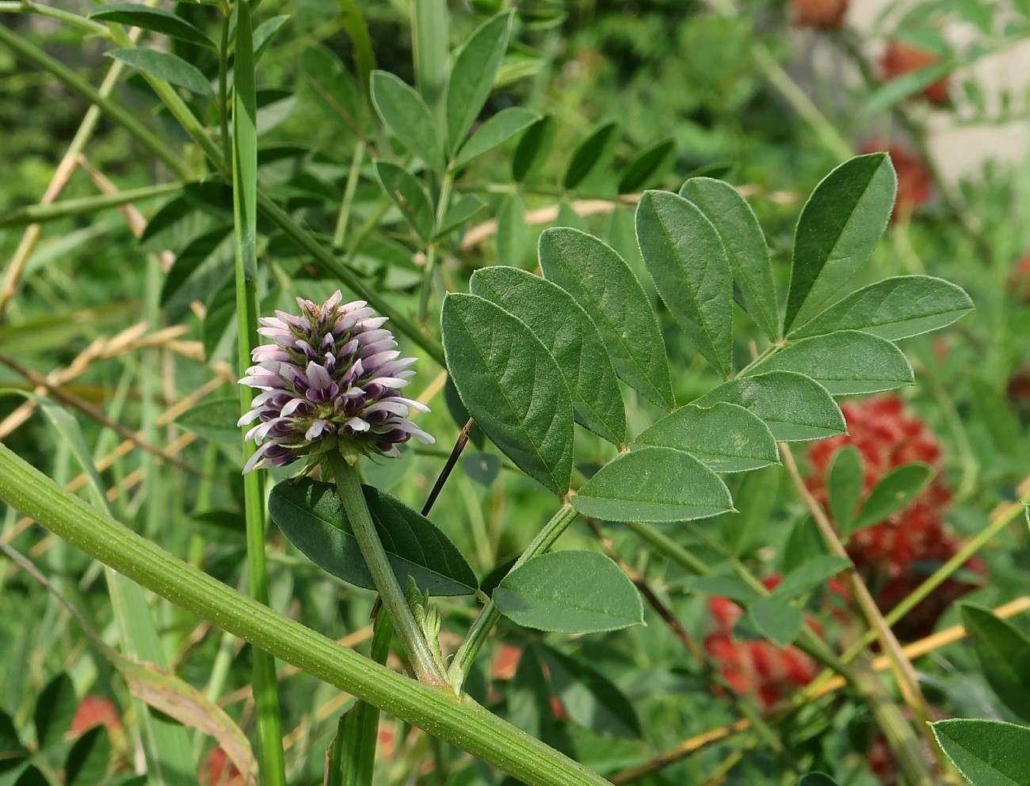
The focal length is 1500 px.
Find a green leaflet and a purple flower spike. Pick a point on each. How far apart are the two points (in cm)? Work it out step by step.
Green leaflet: at (510, 387), depth ≈ 20.4 cm
Purple flower spike: at (328, 387), depth ≈ 20.4 cm
Difference in the image plane ≈ 2.5 cm
Depth difference = 20.4 - 20.4 = 0.0 cm
Distance = √(difference in the image plane² + depth difference²) = √(2.5² + 0.0²) = 2.5 cm
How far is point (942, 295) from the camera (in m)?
0.224
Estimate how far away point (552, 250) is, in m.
0.221
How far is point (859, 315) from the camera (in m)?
0.232
